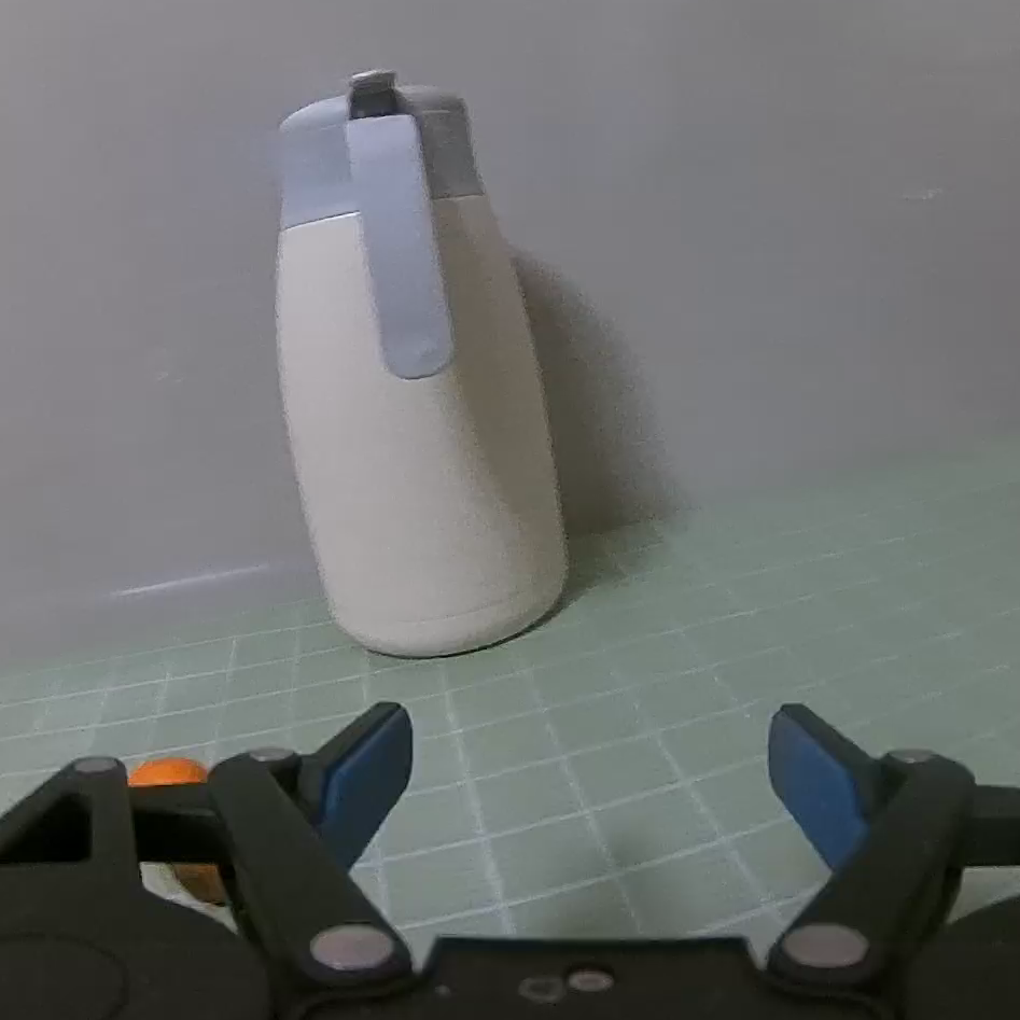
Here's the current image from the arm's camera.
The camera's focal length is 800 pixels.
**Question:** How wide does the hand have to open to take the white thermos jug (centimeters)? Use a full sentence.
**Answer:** The estimated width of the white thermos jug is 11.7 cm.

